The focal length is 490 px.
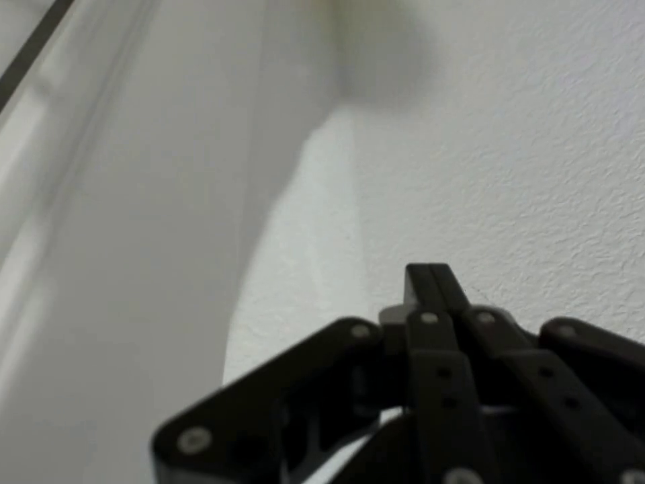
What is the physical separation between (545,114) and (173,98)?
26.9 centimetres

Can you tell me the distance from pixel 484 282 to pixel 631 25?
0.230 meters

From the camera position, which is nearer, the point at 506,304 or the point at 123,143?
the point at 123,143

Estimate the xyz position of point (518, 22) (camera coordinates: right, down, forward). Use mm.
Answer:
(177, -199, 442)

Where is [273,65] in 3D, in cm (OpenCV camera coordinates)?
(-3.8, -13.7, 38.4)

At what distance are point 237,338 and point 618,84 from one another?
0.312 metres

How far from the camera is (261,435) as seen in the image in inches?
3.46

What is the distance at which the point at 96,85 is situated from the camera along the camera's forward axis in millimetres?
226

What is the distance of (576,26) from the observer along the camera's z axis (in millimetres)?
396

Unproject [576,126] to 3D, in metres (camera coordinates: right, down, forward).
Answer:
(0.179, -0.082, 0.344)

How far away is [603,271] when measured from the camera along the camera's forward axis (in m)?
0.277

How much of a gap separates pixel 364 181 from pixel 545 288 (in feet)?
0.640

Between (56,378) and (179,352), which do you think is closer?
(56,378)

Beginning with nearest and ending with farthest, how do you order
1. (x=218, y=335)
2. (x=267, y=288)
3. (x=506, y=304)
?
(x=218, y=335) → (x=267, y=288) → (x=506, y=304)

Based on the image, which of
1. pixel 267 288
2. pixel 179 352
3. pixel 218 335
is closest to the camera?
pixel 179 352

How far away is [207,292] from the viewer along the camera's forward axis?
22.0 centimetres

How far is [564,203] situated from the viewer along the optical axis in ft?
1.034

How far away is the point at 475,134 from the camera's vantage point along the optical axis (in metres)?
0.396

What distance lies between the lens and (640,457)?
0.072 metres

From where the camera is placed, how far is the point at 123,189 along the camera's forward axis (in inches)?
7.88

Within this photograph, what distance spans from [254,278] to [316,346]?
151 mm

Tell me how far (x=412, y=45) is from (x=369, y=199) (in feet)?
0.676

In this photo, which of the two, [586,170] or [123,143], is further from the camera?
[586,170]
